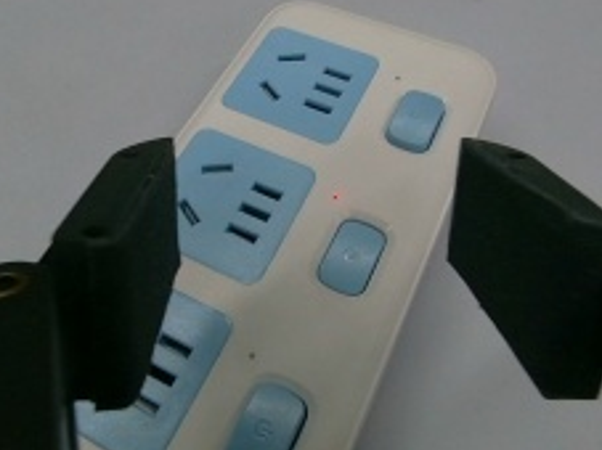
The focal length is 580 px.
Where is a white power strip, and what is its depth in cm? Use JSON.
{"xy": [340, 109], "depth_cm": 15.2}
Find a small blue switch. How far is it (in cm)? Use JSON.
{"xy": [415, 123], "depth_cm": 14.6}
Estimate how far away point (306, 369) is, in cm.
11.7
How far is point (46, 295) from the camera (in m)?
0.069
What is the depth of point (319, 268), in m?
0.128
